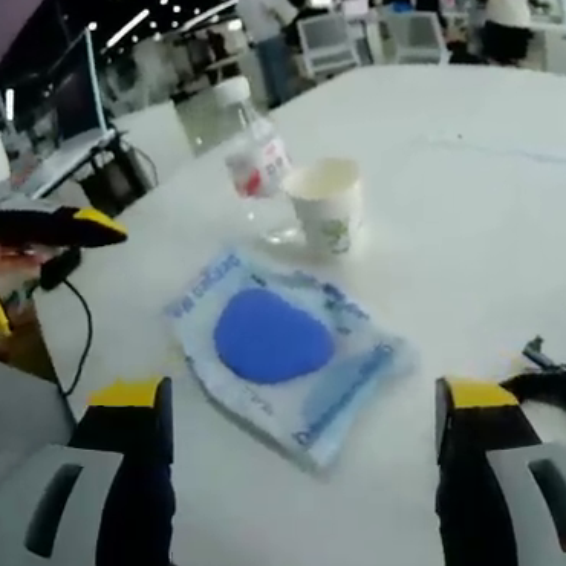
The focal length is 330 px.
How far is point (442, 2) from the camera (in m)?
1.849
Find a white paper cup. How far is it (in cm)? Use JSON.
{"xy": [322, 219], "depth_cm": 27.0}
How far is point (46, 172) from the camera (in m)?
0.575
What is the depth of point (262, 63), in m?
3.169
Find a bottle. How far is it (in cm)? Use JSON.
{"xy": [257, 161], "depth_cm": 29.6}
